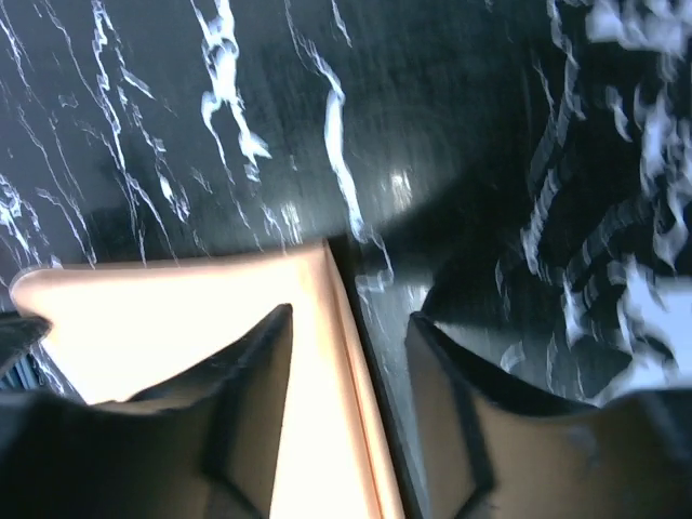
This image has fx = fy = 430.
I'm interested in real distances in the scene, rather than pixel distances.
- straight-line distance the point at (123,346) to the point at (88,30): 6.5 in
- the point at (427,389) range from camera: 4.2 in
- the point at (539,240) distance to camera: 4.9 in
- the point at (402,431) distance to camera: 7.1 in
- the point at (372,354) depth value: 6.7 in
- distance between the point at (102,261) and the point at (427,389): 8.3 in
